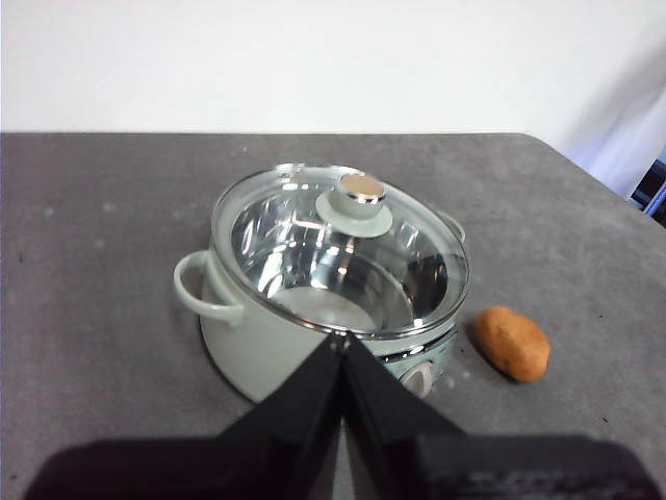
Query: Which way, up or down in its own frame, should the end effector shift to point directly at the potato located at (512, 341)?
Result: down
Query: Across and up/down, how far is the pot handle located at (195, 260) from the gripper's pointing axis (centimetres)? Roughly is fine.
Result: 12 cm to the left / 7 cm down
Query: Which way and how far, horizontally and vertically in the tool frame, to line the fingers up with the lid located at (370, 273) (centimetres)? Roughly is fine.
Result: 3 cm to the right / 14 cm down
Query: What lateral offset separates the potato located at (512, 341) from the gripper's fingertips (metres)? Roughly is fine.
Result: 0.19 m to the right
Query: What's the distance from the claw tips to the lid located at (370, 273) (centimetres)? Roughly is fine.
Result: 40 cm
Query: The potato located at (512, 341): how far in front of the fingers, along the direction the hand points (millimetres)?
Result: 330 mm
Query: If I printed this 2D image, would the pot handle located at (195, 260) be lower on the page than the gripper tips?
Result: no
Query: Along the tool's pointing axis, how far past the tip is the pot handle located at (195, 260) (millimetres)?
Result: 251 mm
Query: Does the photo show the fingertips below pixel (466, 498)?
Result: no
